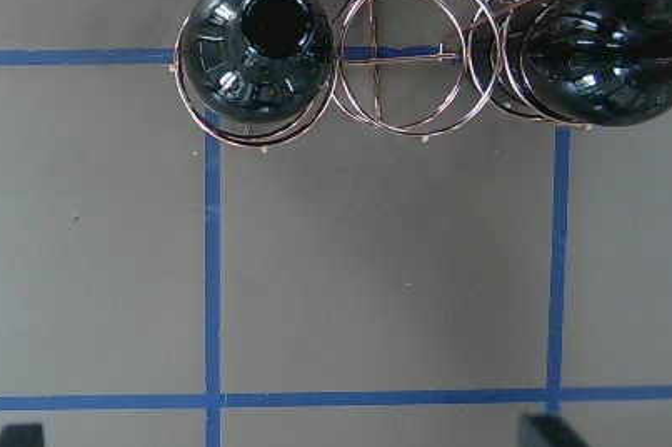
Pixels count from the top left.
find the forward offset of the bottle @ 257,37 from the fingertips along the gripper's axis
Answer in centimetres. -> Approximately 11.2 centimeters
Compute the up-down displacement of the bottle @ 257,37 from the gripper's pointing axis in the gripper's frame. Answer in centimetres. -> Up 8.7 centimeters
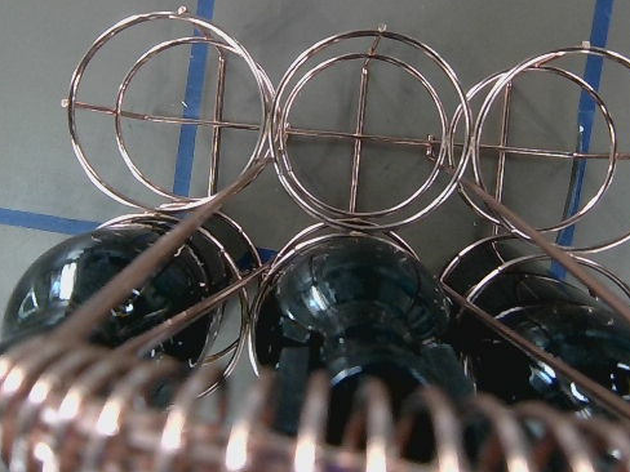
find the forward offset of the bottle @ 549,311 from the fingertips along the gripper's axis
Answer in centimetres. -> Approximately 6.7 centimeters
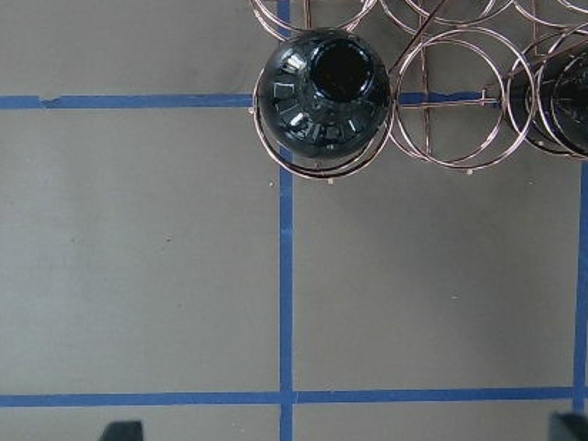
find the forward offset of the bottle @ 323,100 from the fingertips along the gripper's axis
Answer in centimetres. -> Approximately 10.9 centimeters
